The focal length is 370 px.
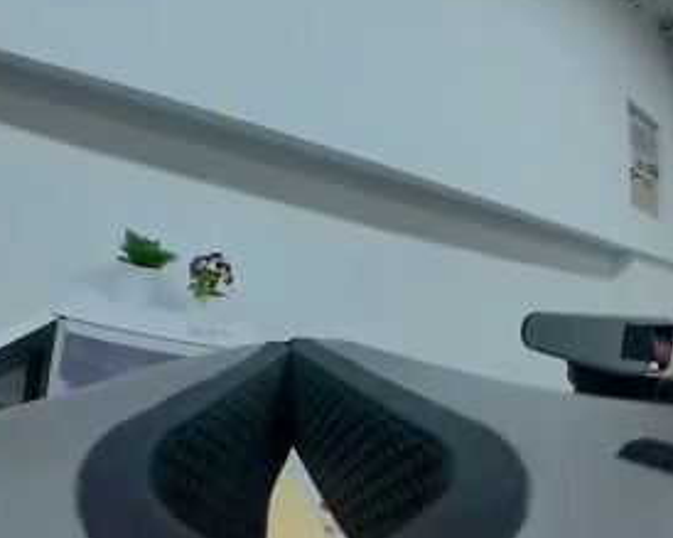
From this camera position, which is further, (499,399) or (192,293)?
(192,293)

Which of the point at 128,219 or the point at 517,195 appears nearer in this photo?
the point at 128,219

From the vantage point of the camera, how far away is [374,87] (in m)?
0.954

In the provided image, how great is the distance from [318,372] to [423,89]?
111.0cm

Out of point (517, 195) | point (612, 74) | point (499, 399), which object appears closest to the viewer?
point (499, 399)

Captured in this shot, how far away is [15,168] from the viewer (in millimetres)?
737

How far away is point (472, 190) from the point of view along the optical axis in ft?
3.712

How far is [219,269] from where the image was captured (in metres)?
0.811

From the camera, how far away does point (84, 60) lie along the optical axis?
2.099 feet

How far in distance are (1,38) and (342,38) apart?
0.907 m

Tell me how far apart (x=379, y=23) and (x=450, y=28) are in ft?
0.955

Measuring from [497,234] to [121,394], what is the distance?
1492 millimetres

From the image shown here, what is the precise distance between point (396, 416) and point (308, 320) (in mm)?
1060

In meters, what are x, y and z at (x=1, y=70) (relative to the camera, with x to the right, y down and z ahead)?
(-0.914, -0.488, 0.662)

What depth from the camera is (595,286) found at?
68.60 inches

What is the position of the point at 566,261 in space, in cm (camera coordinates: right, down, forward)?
(104.1, 0.9, 161.2)

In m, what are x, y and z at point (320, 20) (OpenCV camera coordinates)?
(-0.030, -0.675, 0.865)

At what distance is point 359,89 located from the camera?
3.069 feet

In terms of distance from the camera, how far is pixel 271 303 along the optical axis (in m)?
1.074

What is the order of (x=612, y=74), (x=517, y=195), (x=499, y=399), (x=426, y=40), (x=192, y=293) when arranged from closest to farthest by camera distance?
(x=499, y=399), (x=192, y=293), (x=426, y=40), (x=517, y=195), (x=612, y=74)

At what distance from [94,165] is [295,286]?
0.658 metres

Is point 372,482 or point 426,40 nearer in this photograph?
point 372,482

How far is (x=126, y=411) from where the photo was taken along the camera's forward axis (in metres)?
0.074
